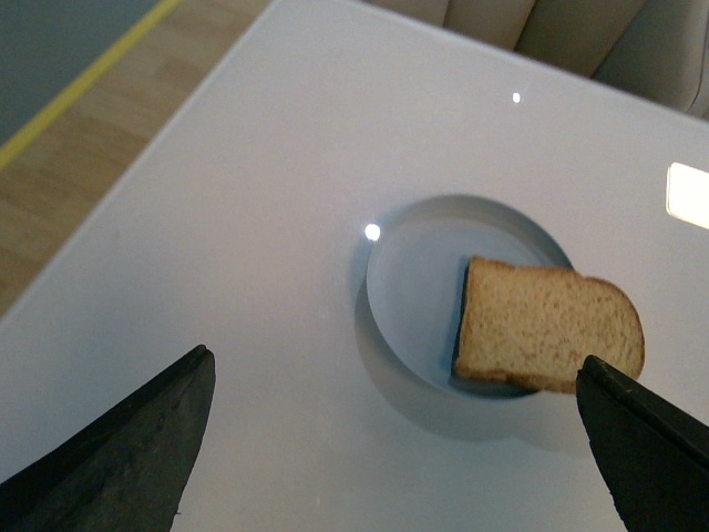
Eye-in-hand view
- distance from camera to point 287,42: 573 mm
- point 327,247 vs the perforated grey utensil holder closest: No perforated grey utensil holder in view
- range to point 454,380: 363 mm
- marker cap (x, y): Not visible
- the plate distance to camera: 406 mm
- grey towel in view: No
